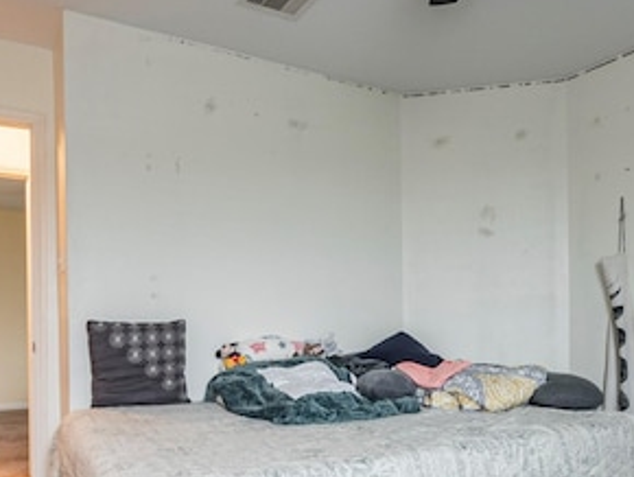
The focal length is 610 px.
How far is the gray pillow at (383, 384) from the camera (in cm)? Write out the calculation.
Endpoints: (356, 388), (417, 386)
True span: about 25.6 cm
Span in the image = sqrt((417 - 356)^2 + (388 - 386)^2) = 61 px
Depth = focal length * true span / span in the image = 610 * 25.6 / 61 = 256.0 cm
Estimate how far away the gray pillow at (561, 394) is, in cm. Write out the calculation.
Endpoints: (534, 392), (604, 399)
True span: about 29.0 cm
Span in the image = sqrt((604 - 534)^2 + (399 - 392)^2) = 70 px
Depth = focal length * true span / span in the image = 610 * 29.0 / 70 = 252.7 cm
